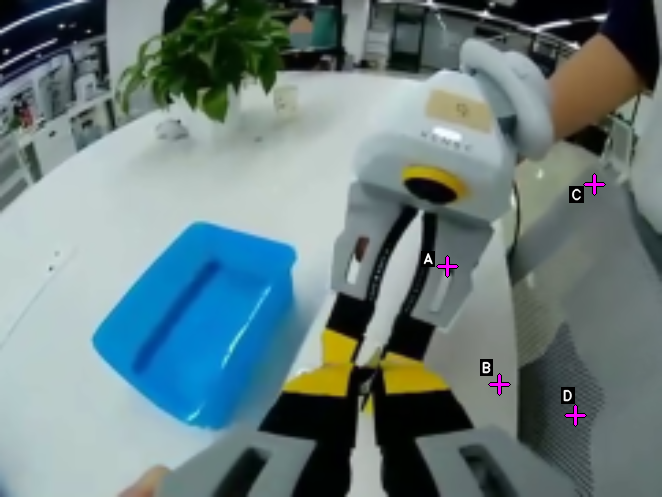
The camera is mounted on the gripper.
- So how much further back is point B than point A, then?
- 4.9 centimetres
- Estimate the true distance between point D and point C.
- 24.0 centimetres
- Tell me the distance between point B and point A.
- 14.2 centimetres
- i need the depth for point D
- 14.8 centimetres
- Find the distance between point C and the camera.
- 20.7 centimetres
